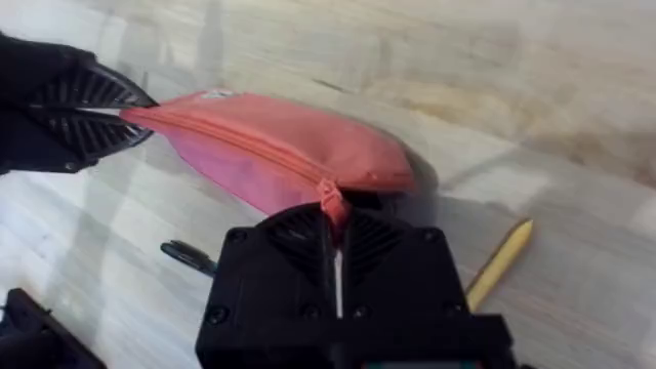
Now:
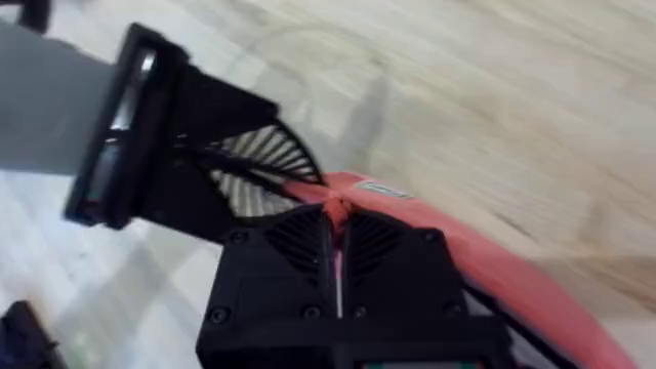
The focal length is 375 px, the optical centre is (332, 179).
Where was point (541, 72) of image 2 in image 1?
out of view
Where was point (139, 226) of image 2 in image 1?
[75, 197]
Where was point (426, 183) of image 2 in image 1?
[264, 76]
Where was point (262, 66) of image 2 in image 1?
[124, 23]
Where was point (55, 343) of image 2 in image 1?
[50, 311]
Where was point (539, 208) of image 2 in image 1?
[347, 62]
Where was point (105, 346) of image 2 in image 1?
[83, 299]
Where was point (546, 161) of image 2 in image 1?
[344, 20]
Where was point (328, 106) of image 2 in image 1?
[179, 39]
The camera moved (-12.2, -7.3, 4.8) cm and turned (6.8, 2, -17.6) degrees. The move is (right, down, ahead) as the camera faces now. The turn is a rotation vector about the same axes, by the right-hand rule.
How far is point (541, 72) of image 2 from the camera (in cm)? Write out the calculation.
In image 1: out of view, so can't triangulate
Depth ≈ 28.5 cm
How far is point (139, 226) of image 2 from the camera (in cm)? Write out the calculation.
In image 1: (75, 197)
Lens distortion: small
Without the rotation = (75, 197) rotated by (-6.8, -2, 17.6) degrees = (55, 159)
Disparity in x = 55 − 139 = -84 px
Pixels from centre = 55 − 332 = -277 px
Depth = (focal length × move right − pixels from centre × move ahead) / disparity = (375 × (-12.2) − (-277) × 4.8) / (-84) = (-4575 − (-1329.6)) / (-84) = -3245.4 / (-84) = 38.6 cm
